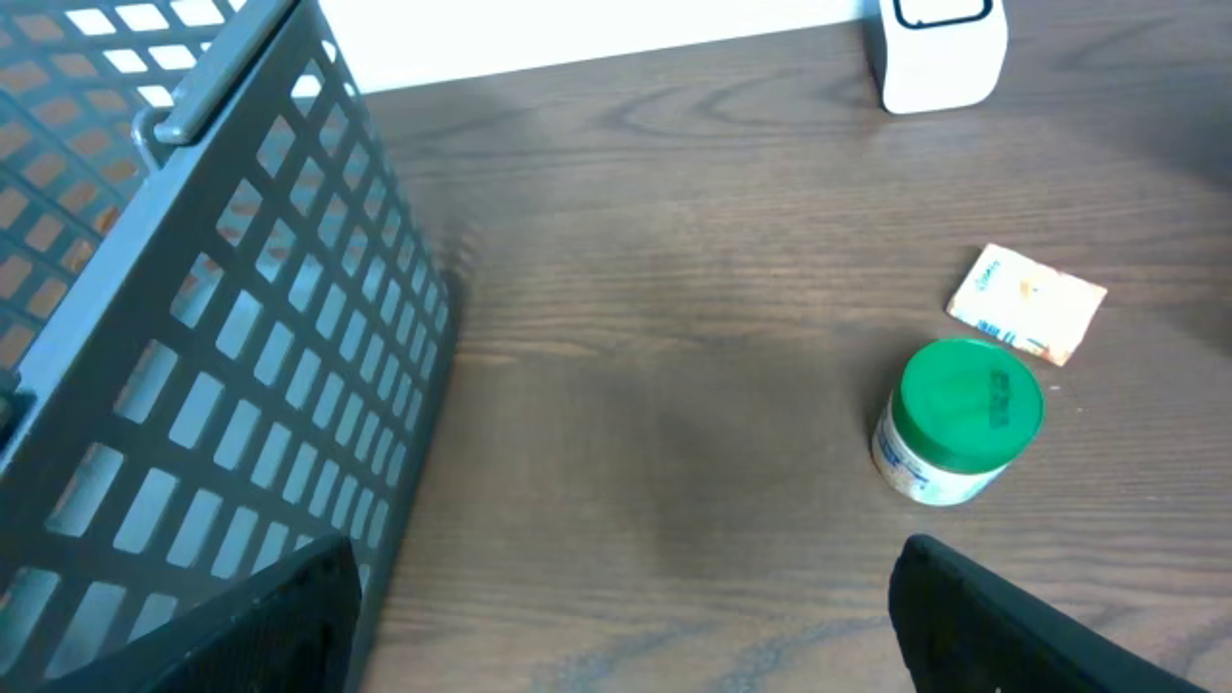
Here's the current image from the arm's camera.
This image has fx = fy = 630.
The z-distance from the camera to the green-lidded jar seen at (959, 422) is 30.3 centimetres.
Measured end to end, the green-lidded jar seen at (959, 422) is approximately 9.5 centimetres.
